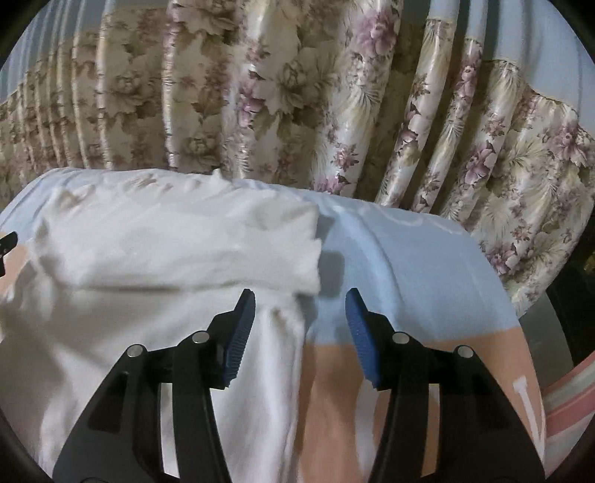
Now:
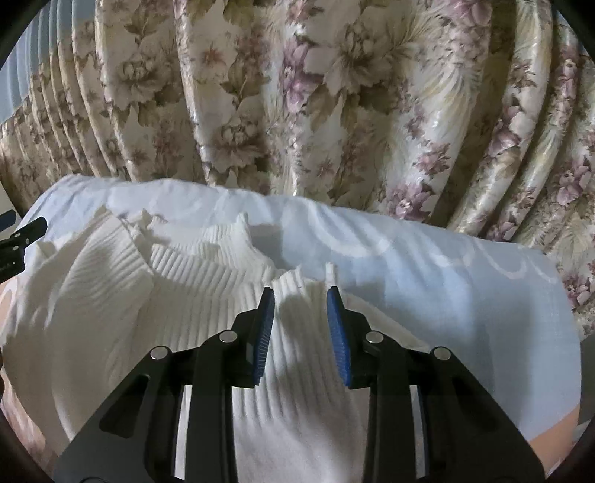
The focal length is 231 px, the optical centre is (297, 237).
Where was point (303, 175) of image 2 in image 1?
[248, 173]
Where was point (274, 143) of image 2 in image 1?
[227, 154]
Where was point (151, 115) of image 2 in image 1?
[132, 125]
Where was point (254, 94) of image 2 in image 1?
[215, 114]
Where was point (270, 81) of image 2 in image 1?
[228, 105]
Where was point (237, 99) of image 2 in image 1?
[202, 116]
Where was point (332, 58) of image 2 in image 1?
[273, 88]
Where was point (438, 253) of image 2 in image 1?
[337, 205]
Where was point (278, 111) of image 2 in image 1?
[232, 128]
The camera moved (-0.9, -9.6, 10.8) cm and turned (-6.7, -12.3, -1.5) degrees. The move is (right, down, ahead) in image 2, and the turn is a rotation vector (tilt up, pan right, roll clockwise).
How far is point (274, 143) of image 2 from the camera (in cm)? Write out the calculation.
In image 1: (227, 154)
Lens distortion: too large to triangulate
Estimated depth ≈ 46.3 cm
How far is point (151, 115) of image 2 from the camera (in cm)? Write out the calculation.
In image 1: (132, 125)
Lens distortion: too large to triangulate
Estimated depth ≈ 39.4 cm
